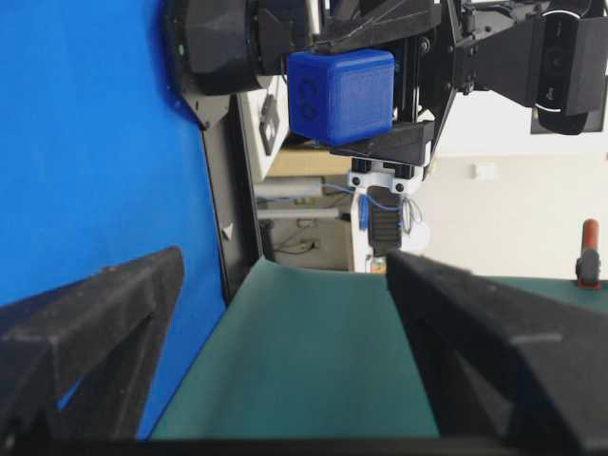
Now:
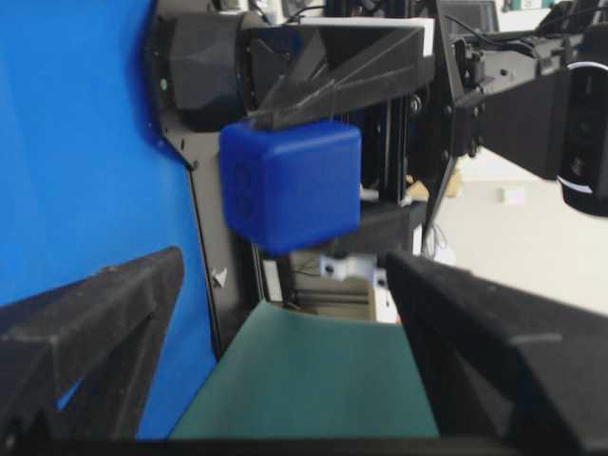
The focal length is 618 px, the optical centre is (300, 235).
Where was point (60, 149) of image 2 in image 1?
[100, 103]
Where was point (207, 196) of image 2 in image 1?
[215, 155]
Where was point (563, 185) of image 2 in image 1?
[539, 110]
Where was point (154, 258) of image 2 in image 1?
on the gripper
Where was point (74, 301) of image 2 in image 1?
on the gripper
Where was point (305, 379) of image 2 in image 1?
[306, 322]
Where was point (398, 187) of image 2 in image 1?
[413, 111]
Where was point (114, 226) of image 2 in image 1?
[142, 176]
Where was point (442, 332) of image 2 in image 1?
on the gripper
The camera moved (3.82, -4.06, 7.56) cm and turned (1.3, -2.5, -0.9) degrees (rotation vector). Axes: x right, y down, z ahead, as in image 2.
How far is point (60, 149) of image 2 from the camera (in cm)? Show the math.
Same point in image 1: (100, 103)
Lens distortion: small
With the camera's turn undone = (100, 103) rotated by (-1.3, 2.5, 0.9) degrees = (132, 116)
Parallax in x = 132 - 60 = 72 px
Pixels from centre = 132 - 300 = -168 px
Depth = (focal length * move right - pixels from centre * move ahead) / parallax = (618 * 3.82 - (-168) * 7.56) / 72 = (2360.76 - (-1270.08)) / 72 = 3630.84 / 72 = 50.4 cm
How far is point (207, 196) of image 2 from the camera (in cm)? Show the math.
Same point in image 1: (215, 155)
Lens distortion: small
With the camera's turn undone = (215, 155) rotated by (-1.3, 2.5, 0.9) degrees = (244, 168)
Parallax in x = 244 - 207 = 37 px
Pixels from centre = 244 - 300 = -56 px
Depth = (focal length * move right - pixels from centre * move ahead) / parallax = (618 * 3.82 - (-56) * 7.56) / 37 = (2360.76 - (-423.36)) / 37 = 2784.12 / 37 = 75.2 cm
